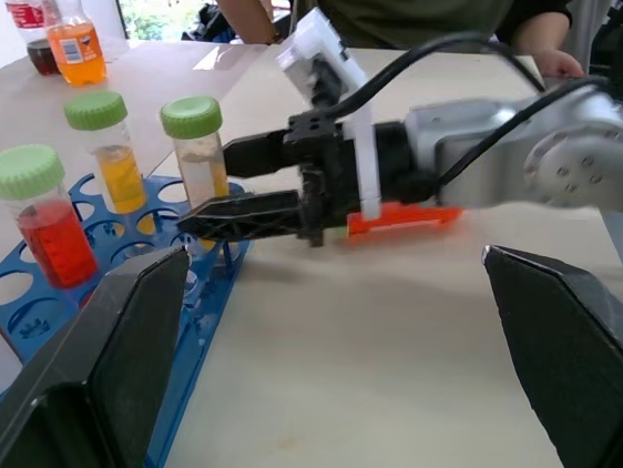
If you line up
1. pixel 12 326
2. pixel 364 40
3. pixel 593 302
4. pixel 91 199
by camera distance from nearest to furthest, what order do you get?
pixel 593 302 → pixel 12 326 → pixel 91 199 → pixel 364 40

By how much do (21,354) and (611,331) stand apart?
237 mm

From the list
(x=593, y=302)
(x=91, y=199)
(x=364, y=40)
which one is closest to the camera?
(x=593, y=302)

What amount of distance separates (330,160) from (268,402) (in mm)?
140

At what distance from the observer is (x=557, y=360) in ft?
0.253

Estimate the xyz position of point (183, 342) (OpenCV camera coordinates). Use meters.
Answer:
(-0.072, 0.061, 0.243)

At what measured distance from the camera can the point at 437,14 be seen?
31.01 inches

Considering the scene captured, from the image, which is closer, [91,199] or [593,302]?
[593,302]

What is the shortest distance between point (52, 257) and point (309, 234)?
0.145 meters

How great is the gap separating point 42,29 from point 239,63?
0.294 m

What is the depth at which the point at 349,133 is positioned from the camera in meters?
0.242

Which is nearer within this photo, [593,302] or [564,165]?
[593,302]

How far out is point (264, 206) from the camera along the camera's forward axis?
260mm

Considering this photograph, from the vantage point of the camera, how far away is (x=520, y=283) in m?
0.090

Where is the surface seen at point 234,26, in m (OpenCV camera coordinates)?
(-0.142, -0.383, 0.800)

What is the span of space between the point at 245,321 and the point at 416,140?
15.8 centimetres

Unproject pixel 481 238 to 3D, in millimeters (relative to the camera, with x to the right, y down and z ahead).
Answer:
(133, 4, 343)

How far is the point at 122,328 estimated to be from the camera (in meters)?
0.066

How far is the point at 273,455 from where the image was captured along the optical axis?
22.2cm

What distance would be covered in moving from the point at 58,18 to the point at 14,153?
0.496 m

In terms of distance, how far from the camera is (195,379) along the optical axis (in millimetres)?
251

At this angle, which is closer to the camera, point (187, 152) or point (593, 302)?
point (593, 302)

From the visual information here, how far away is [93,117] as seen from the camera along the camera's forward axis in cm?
26.0
